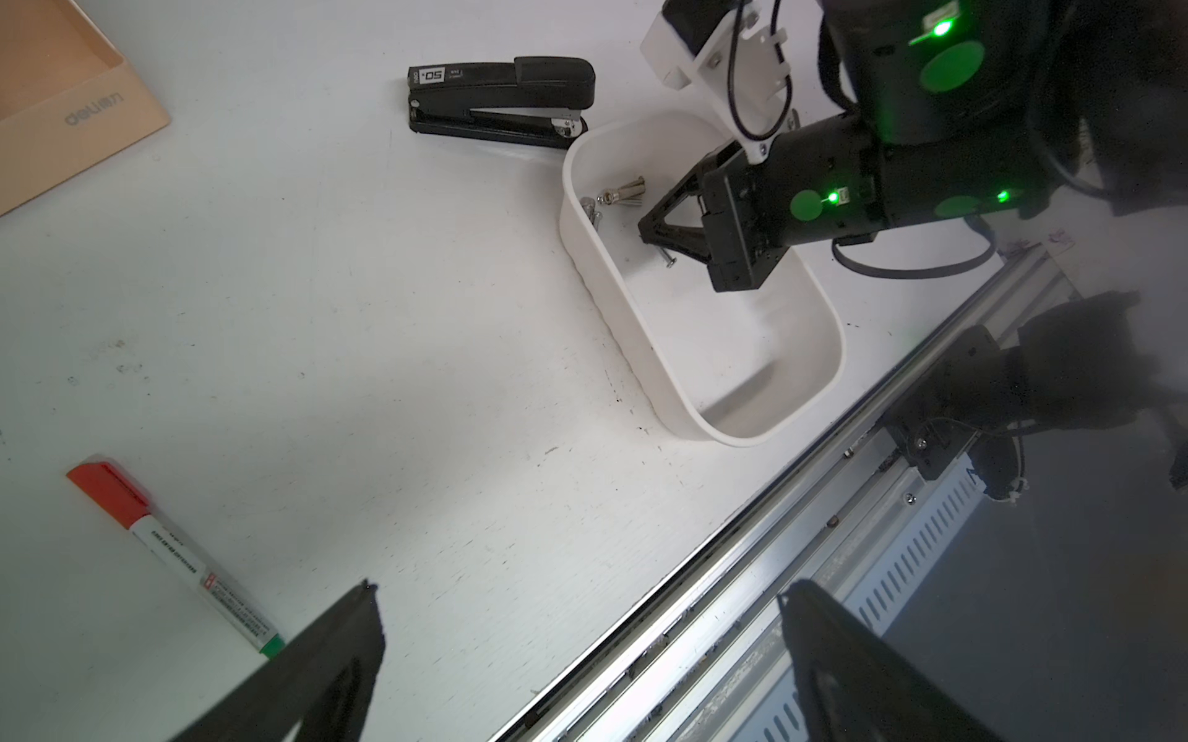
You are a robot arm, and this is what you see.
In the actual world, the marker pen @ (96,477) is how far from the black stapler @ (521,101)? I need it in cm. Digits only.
35.4
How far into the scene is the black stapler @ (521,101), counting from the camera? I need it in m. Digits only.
0.339
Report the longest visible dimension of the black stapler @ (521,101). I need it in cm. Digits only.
14.6
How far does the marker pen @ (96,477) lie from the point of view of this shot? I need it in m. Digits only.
0.225
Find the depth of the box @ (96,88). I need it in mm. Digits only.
244
